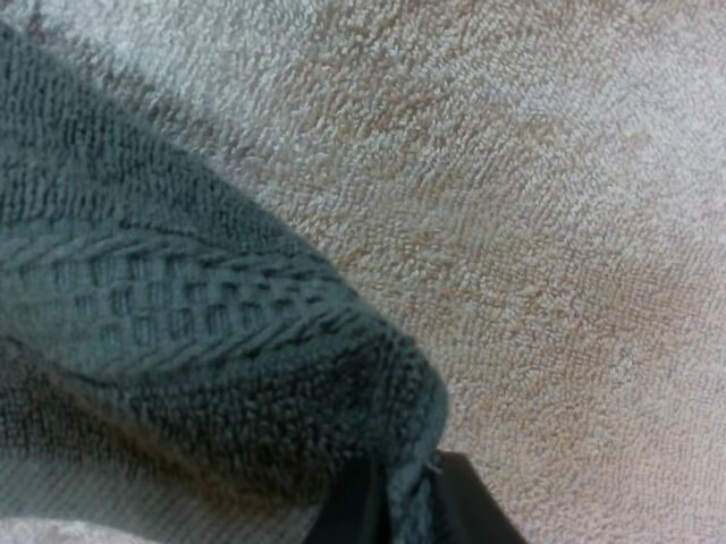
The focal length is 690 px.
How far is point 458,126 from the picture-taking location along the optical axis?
0.500 feet

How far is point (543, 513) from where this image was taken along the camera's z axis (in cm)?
17.8

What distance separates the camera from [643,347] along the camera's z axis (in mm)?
173

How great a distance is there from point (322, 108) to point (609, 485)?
4.71 inches

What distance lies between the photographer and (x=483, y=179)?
156 mm

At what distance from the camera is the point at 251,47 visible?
0.463 ft

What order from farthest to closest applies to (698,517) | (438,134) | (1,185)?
(698,517) → (438,134) → (1,185)

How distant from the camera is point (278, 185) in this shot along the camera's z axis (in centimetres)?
14.8

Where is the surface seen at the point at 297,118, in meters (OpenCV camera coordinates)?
(-0.015, -0.035, 0.146)

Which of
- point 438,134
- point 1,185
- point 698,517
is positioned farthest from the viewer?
point 698,517

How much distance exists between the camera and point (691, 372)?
0.18 m

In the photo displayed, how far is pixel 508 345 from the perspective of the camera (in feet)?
0.54

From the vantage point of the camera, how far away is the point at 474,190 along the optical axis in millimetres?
156

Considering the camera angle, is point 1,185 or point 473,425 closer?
point 1,185

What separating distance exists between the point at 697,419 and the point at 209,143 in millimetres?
140

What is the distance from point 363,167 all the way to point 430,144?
1.6 centimetres

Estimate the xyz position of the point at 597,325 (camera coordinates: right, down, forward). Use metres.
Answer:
(0.055, 0.011, 0.169)

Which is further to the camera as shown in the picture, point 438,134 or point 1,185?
point 438,134

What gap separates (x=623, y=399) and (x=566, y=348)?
0.071 feet

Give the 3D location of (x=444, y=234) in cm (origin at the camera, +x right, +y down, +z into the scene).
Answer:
(1.7, -1.1, 15.7)

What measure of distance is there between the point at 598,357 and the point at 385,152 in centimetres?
7.4

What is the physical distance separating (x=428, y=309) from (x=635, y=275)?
2.06 inches

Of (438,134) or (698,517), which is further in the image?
(698,517)
